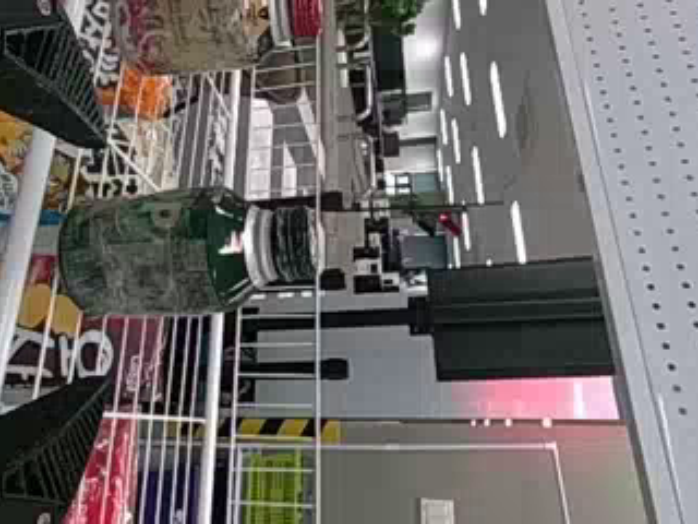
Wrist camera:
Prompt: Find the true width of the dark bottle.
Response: 6.2 cm

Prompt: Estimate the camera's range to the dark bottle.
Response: 22.9 cm

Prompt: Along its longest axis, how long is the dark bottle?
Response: 13.3 cm

